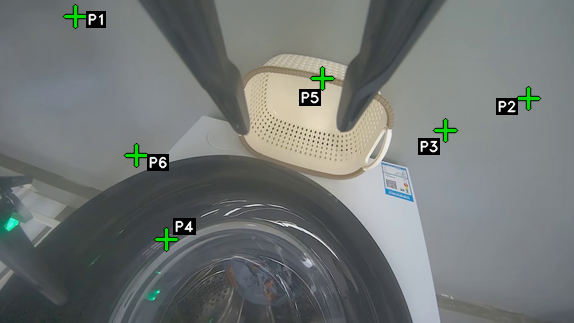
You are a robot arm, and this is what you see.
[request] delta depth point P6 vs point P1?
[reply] Along the optical axis, point P6 lies beyond point P1 by 34.3 cm.
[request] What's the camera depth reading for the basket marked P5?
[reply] The estimated depth of the basket marked P5 from the camera is 33.2 cm.
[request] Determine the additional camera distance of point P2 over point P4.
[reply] The depth gap between point P4 and the farther point P2 is 7.9 cm.
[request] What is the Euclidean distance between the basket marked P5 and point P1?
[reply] Going straight from the basket marked P5 to point P1 covers 64.1 cm.
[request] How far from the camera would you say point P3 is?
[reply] The distance from the camera to point P3 is 49.8 cm.
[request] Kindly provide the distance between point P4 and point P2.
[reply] Between point P4 and point P2, the distance is 70.4 cm.
